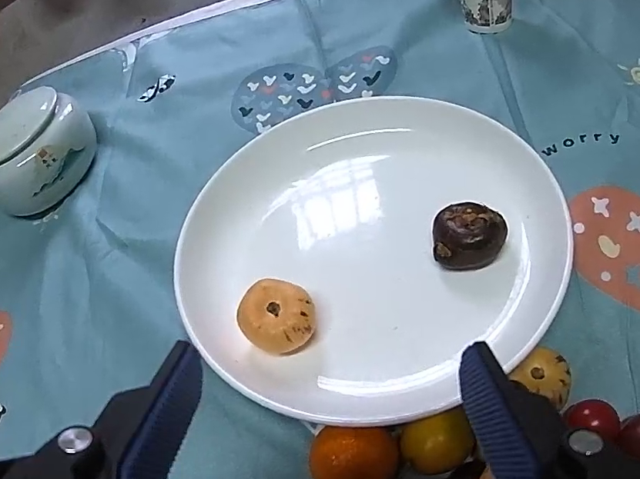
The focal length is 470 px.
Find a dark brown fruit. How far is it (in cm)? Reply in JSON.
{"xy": [470, 235], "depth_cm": 27.6}
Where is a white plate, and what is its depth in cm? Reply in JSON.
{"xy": [376, 168], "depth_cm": 35.6}
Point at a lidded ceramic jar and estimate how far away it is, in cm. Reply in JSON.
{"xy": [35, 153], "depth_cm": 37.1}
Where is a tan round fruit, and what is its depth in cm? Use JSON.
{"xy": [276, 316], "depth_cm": 26.4}
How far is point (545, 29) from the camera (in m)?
0.436
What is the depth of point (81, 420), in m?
0.274
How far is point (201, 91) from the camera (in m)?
0.471
